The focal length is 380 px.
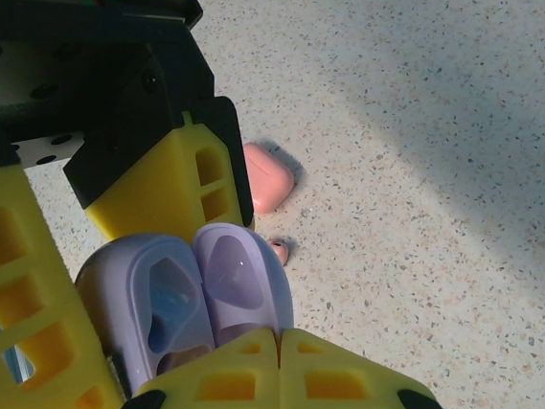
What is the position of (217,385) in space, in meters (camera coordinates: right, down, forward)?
(-0.010, 0.035, 0.071)

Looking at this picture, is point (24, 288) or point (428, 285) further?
point (428, 285)

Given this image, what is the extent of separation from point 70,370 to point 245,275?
0.041 m

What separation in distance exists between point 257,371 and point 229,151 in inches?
2.44

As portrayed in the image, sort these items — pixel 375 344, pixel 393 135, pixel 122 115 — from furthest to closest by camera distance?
pixel 393 135 → pixel 375 344 → pixel 122 115

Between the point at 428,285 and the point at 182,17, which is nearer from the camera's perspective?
the point at 182,17

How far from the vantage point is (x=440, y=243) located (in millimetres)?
254

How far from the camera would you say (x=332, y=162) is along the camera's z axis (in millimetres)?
299

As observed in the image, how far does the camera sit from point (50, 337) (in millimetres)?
69

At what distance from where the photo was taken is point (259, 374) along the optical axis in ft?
0.225

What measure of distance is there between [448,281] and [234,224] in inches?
8.08

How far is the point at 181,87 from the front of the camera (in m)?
0.098

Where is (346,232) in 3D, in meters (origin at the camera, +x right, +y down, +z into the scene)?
(0.055, 0.021, 0.278)

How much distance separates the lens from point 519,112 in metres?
0.262

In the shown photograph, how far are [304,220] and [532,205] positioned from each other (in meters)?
0.154

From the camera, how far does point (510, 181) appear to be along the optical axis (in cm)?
25.0

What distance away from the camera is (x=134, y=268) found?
0.077m

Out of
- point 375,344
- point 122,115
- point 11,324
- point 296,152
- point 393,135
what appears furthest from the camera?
point 296,152

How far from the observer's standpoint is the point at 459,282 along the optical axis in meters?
0.242

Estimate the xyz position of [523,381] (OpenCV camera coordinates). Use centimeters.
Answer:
(14.7, 10.4, 21.5)

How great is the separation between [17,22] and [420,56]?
298 mm

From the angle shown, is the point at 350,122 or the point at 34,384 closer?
the point at 34,384

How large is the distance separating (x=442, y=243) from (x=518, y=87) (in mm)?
128
